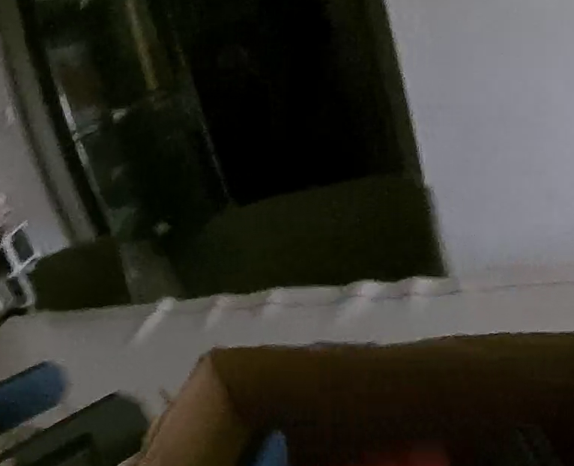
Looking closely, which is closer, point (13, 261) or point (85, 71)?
point (85, 71)

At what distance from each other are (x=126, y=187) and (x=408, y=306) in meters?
1.622

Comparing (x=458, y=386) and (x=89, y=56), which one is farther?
(x=89, y=56)

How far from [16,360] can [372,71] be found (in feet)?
3.887

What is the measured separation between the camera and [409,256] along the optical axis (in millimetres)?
589

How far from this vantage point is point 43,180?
186.0 centimetres

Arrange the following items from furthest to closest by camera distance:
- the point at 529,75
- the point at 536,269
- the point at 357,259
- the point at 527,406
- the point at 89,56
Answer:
the point at 89,56 → the point at 529,75 → the point at 357,259 → the point at 536,269 → the point at 527,406

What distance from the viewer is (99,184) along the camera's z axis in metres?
1.917

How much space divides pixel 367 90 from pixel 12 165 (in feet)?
5.342

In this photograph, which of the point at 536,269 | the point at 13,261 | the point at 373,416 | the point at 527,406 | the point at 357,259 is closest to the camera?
the point at 527,406

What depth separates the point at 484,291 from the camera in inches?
19.12

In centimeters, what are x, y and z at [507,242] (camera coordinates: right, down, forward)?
(64.8, 1.6, 126.1)

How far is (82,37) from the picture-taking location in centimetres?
161.8

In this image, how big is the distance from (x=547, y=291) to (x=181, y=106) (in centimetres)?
143.2

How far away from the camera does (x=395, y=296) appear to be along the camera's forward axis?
0.541 m

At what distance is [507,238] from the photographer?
4.122 ft

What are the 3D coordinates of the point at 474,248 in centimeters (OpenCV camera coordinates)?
(56.1, 3.8, 131.1)

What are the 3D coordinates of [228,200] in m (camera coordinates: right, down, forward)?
(-0.220, -0.123, 1.712)

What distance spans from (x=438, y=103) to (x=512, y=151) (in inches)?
9.47

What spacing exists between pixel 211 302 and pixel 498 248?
0.951 m

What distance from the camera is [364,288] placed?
1.891 feet

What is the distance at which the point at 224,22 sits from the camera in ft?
4.692

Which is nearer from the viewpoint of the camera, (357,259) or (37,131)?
(357,259)
